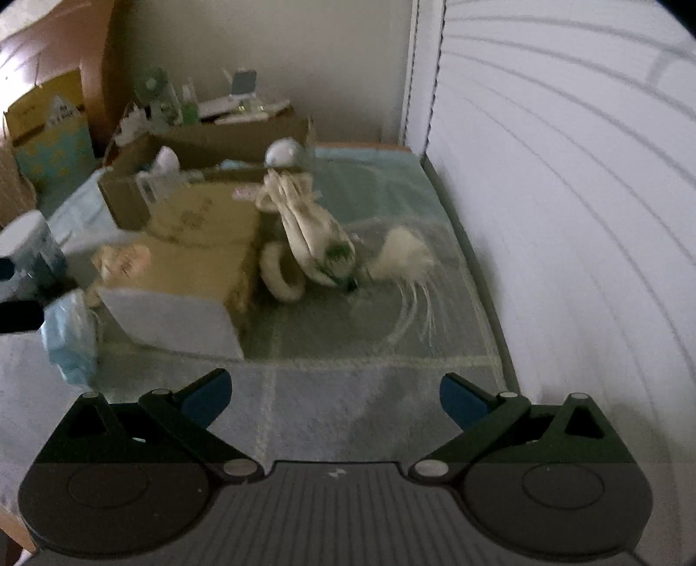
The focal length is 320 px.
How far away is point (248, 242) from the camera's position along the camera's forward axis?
19.2 centimetres

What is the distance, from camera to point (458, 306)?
233mm

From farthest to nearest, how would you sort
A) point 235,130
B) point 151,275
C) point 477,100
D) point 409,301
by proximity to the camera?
point 235,130 > point 477,100 > point 409,301 > point 151,275

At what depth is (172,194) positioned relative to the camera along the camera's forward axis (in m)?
0.24

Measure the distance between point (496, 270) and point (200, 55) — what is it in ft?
3.30

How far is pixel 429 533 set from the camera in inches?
1.47

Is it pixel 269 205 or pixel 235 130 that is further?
pixel 235 130

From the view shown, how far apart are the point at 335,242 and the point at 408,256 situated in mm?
54

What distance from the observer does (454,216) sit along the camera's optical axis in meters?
0.35

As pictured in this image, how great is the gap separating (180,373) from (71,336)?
0.09m

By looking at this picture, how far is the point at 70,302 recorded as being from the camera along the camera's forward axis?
18.8 cm

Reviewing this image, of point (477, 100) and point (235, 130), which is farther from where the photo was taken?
point (235, 130)

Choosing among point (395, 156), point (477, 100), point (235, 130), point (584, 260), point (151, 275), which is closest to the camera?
point (584, 260)

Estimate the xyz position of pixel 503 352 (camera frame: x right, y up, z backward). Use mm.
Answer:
(122, -39, -215)

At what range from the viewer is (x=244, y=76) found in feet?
2.04

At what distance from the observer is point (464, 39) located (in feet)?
0.85

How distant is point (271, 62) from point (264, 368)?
927 millimetres

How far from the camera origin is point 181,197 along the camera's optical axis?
233 millimetres

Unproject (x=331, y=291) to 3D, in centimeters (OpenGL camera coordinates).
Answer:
(-0.5, 0.5, -24.0)

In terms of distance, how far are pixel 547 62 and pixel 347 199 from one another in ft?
0.78

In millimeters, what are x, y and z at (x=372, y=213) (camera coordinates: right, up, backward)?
(33, 83, -308)

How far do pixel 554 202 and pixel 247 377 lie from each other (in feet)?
0.72
